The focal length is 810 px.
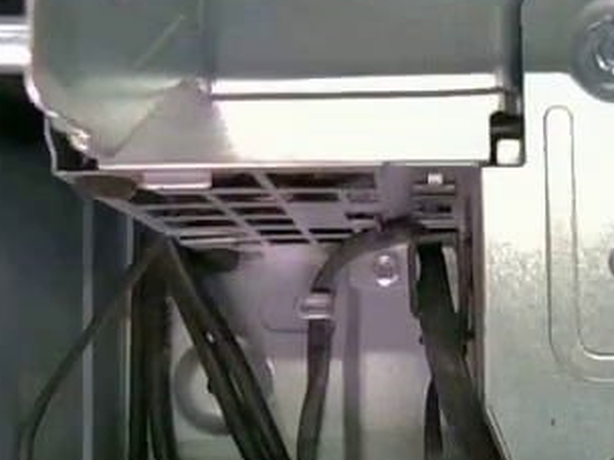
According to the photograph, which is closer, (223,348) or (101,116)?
(101,116)

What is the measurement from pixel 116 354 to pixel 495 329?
0.437 ft

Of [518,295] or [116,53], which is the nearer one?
[116,53]

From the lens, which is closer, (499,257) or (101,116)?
(101,116)

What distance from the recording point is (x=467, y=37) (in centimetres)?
13.9

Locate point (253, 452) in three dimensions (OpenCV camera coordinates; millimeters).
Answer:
(-15, 61, 220)

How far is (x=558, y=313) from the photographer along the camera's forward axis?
128 mm

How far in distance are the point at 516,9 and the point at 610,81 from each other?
0.068 feet

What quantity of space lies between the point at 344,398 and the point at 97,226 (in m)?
0.08

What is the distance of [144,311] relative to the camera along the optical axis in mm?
236

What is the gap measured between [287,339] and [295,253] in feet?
0.08

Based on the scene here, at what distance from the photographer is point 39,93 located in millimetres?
82

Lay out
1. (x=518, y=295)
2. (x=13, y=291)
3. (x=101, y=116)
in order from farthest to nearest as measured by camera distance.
(x=13, y=291) → (x=518, y=295) → (x=101, y=116)

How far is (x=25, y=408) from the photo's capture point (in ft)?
0.60

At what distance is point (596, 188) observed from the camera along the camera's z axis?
0.13 meters

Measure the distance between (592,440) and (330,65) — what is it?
7.7 centimetres

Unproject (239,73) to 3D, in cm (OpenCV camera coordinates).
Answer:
(-1.1, -2.6, 14.3)

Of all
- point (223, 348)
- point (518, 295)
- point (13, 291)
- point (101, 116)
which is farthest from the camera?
point (223, 348)

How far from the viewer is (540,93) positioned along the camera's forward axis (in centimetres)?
13.6

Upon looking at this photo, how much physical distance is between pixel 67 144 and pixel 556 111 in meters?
0.08

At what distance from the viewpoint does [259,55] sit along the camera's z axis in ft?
0.47

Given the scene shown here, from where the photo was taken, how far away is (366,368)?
8.87 inches

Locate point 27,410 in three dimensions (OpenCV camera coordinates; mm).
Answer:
(-61, 40, 184)
